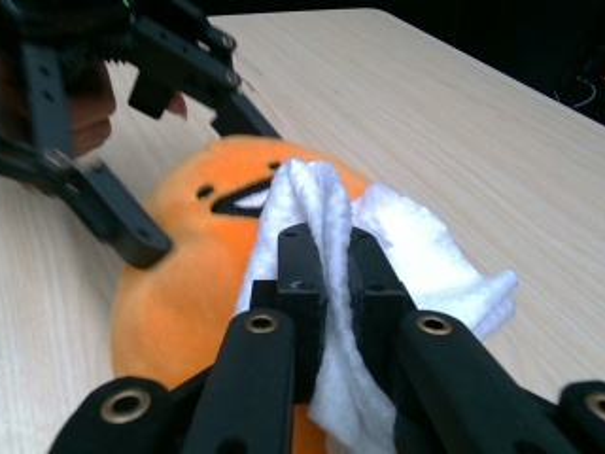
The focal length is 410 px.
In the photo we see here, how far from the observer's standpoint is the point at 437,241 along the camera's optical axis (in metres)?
0.109

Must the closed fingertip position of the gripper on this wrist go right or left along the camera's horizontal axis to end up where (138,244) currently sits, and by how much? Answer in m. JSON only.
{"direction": "left", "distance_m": 0.056}

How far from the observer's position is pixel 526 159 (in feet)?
1.251

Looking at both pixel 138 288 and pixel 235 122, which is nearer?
pixel 138 288

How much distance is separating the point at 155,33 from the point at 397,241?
135 millimetres

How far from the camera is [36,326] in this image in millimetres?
189

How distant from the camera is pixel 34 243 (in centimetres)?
22.4

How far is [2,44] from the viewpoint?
0.478 feet

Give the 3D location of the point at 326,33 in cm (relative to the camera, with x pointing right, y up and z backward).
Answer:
(3.1, 25.9, -54.9)

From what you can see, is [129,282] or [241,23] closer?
[129,282]

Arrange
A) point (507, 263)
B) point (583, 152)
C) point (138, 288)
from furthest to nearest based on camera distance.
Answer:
point (583, 152)
point (507, 263)
point (138, 288)

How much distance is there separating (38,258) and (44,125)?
4.65 inches

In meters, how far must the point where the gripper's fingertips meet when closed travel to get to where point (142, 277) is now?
0.054

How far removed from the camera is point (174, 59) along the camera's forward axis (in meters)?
0.174

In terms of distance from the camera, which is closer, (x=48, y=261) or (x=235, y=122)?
(x=235, y=122)

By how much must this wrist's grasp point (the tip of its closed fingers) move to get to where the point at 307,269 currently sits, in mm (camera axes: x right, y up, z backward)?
(-2, -2, 32)

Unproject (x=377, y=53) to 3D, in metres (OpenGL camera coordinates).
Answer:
(0.093, 0.217, -0.519)

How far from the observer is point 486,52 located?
152.7 cm

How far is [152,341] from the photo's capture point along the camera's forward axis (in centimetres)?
9.5

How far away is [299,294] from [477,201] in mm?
284

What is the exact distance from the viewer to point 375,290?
7.8 centimetres

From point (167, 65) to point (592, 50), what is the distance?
1.856 meters

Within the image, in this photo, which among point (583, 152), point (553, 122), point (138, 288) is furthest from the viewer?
point (553, 122)

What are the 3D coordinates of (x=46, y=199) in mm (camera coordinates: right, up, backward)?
(-161, 17, -249)

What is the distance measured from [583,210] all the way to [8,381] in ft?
1.298

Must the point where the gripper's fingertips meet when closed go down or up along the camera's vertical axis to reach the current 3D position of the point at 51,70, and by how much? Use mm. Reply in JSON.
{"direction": "up", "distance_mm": 61}

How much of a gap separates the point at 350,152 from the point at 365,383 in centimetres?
28.4
